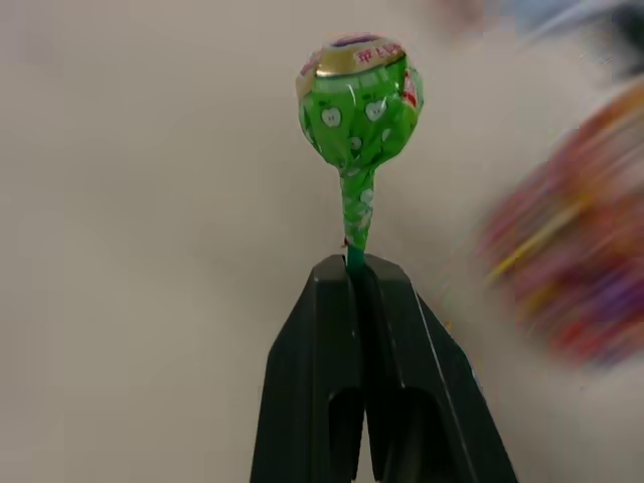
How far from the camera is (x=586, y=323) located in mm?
216

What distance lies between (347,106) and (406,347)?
0.05 meters

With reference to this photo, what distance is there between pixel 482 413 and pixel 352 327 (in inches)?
0.91

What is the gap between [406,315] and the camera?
0.07m

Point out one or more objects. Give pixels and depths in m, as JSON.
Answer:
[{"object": "green lollipop", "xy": [359, 101], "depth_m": 0.080}]

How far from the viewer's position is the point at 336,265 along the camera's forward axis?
0.09m

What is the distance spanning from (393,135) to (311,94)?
0.76 inches

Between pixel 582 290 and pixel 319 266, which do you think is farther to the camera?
pixel 582 290

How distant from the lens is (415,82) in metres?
0.09

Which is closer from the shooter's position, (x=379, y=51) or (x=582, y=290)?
(x=379, y=51)

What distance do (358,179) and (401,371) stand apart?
0.04m

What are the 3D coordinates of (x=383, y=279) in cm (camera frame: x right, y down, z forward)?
(1.2, 0.7, 7.7)

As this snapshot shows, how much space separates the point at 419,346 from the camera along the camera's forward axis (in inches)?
2.51

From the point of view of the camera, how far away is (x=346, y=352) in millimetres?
62

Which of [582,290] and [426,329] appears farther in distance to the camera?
[582,290]

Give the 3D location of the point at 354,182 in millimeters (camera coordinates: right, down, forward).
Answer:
(7, -13, 86)

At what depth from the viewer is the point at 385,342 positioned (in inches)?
2.54

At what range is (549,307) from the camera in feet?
0.73
